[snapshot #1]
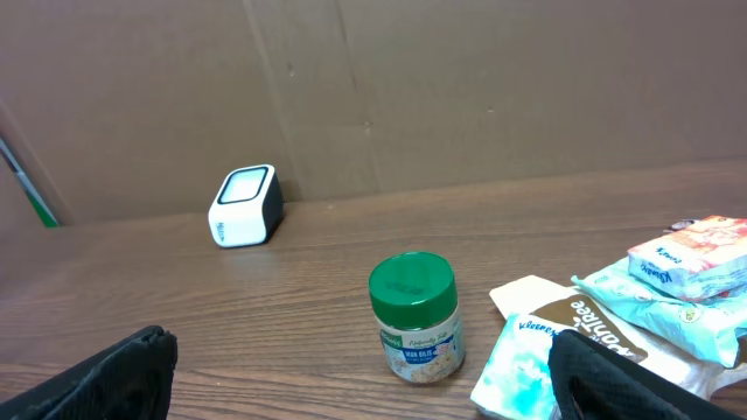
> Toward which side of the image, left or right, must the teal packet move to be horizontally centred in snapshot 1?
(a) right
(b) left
(b)
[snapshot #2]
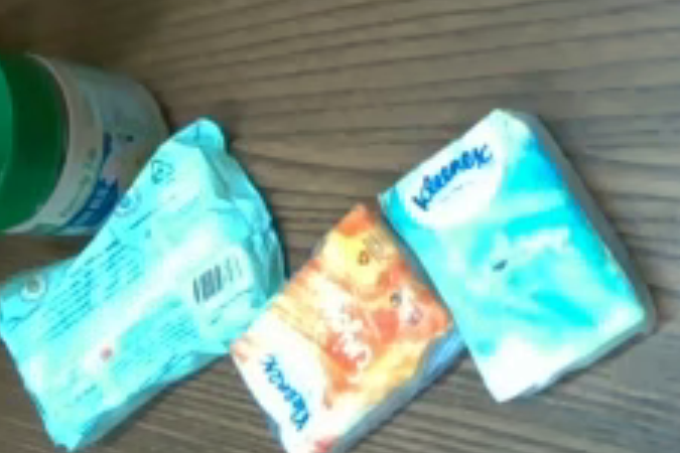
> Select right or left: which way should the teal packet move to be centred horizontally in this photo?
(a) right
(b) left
(a)
